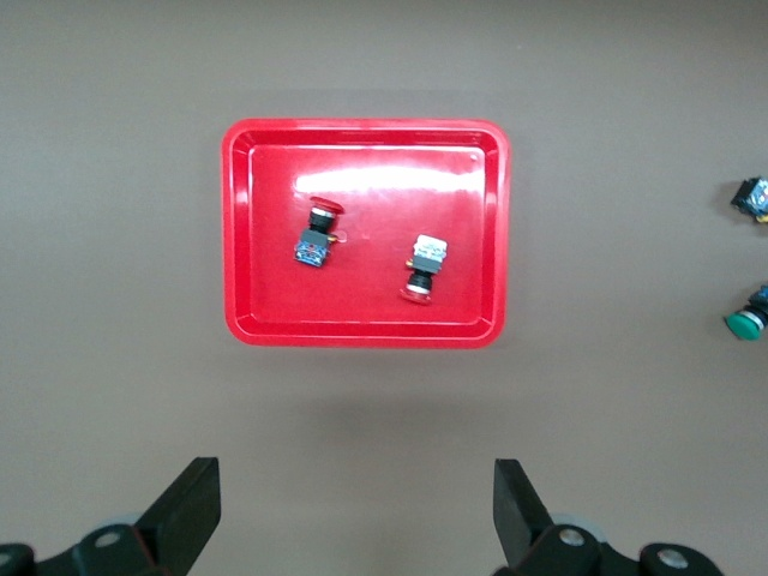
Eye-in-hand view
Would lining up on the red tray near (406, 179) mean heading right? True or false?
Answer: True.
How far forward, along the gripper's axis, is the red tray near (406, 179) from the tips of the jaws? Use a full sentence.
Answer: Moving straight along its axis, the tool tip reaches the level of the red tray near (406, 179) after 16.2in.
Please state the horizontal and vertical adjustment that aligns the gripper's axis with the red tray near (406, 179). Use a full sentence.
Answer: Aligning the claw with the red tray near (406, 179) in the gripper's own frame takes 1.2in right and 6.4in up.
